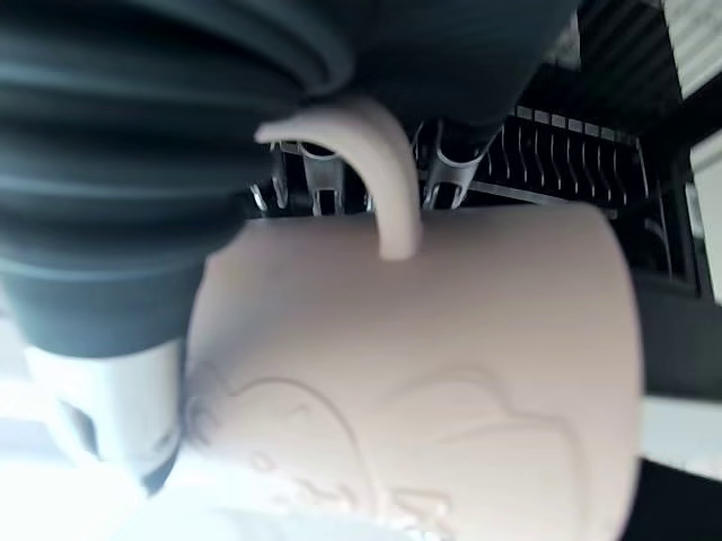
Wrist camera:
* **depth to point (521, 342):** 7.8 centimeters.
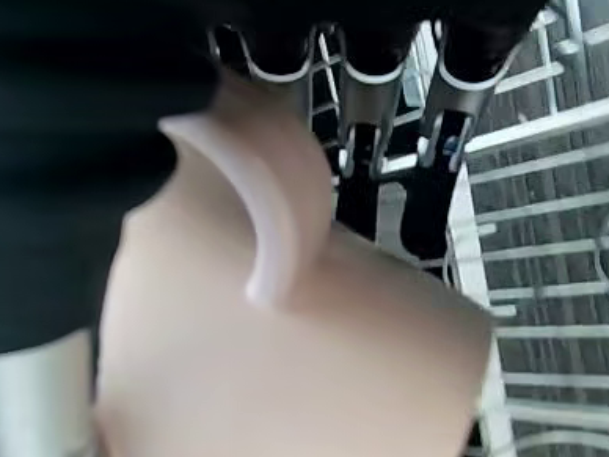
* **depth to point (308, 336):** 10.0 centimeters.
